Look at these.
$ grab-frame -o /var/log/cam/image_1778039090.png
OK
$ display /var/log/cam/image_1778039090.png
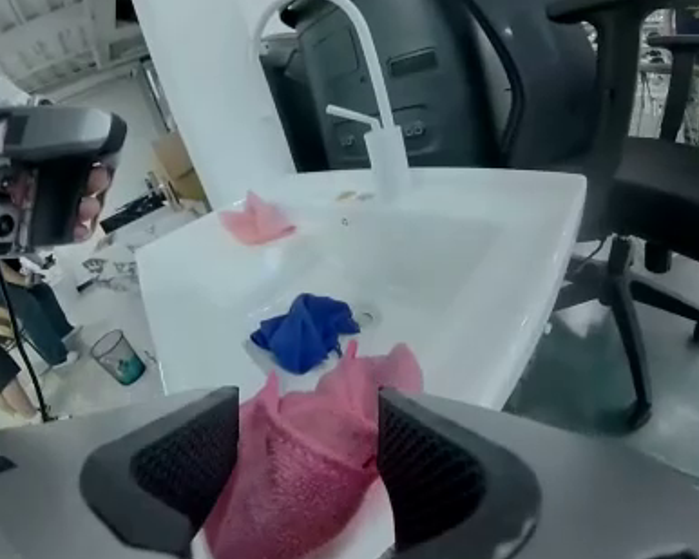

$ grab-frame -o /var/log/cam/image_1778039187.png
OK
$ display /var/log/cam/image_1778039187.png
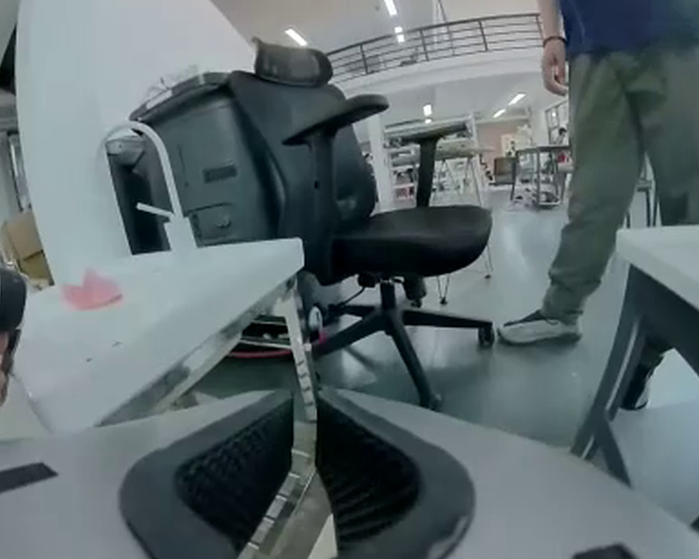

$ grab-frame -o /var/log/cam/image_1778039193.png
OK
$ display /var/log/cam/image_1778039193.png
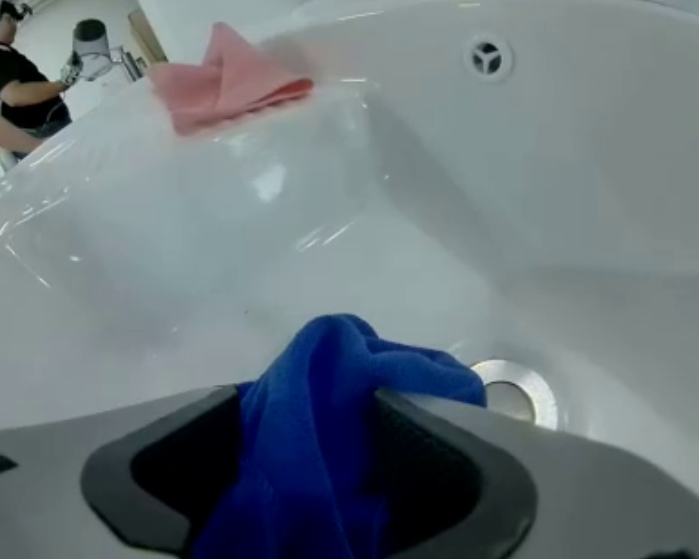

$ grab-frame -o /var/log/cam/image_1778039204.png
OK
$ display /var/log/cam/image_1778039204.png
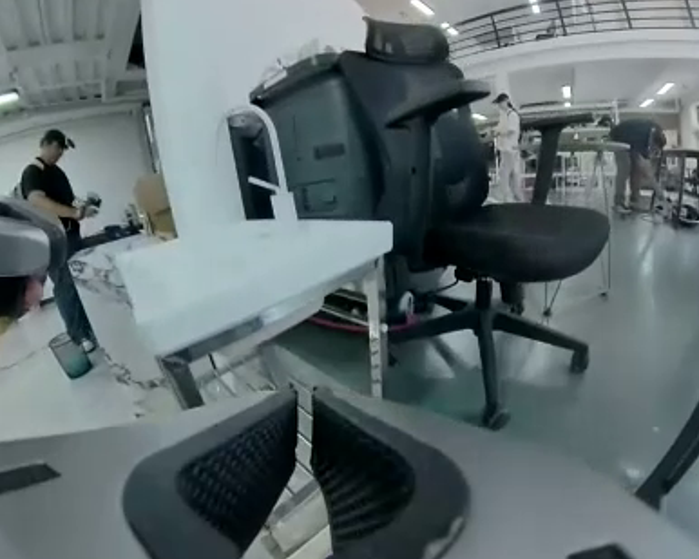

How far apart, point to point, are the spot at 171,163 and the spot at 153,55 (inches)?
16.9
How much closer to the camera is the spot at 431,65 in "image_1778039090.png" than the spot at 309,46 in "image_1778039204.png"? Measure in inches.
53.3
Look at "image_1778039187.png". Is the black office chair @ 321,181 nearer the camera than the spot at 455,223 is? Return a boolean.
True
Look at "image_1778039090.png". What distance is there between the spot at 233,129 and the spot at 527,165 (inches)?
28.0
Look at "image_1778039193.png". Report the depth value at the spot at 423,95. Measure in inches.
5.8
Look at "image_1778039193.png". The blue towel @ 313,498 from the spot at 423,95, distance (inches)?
8.1
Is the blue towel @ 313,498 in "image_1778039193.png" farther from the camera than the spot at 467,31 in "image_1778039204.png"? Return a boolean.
False
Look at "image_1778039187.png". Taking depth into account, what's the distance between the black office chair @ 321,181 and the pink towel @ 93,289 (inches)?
26.3
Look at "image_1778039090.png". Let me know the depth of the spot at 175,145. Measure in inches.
50.3
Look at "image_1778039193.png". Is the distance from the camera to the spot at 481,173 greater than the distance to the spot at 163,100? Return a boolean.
False
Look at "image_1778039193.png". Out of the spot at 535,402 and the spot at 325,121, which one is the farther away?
spot at 325,121
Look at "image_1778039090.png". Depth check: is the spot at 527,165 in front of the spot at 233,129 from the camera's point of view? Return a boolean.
True
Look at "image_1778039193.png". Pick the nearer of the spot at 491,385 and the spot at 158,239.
spot at 491,385
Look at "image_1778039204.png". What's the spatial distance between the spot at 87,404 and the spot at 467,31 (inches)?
278.7
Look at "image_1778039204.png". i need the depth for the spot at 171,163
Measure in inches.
30.6
